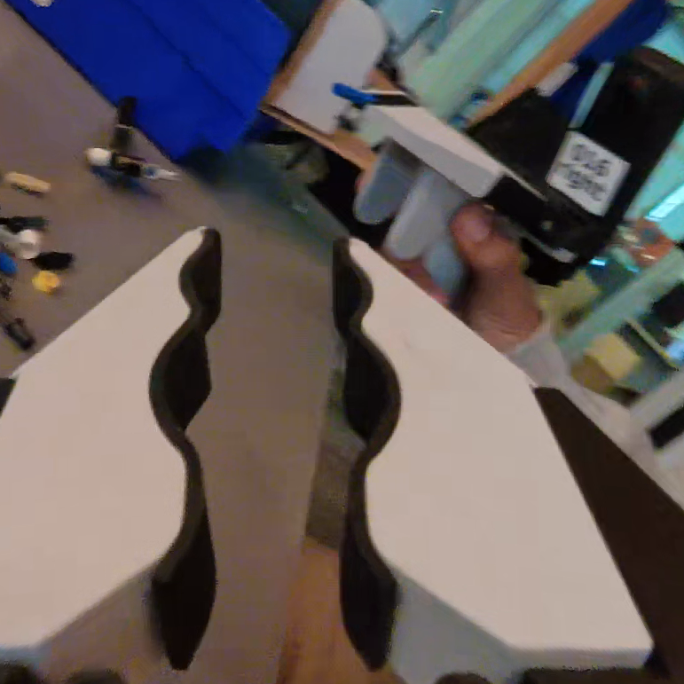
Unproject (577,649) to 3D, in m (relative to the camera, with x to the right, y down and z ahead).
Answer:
(0.021, 0.027, 0.067)

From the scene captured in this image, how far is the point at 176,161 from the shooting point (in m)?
0.420

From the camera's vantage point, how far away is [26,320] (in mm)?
218

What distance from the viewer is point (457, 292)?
14.53 inches

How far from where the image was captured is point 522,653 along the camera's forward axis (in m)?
0.066

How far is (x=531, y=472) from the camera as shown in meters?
0.084

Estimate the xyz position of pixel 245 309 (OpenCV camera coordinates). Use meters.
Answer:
(-0.050, -0.017, 0.353)

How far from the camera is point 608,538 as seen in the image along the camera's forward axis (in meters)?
0.077

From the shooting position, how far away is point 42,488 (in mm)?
77

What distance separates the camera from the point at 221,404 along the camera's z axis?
10.79 inches

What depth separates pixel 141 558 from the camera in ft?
0.231
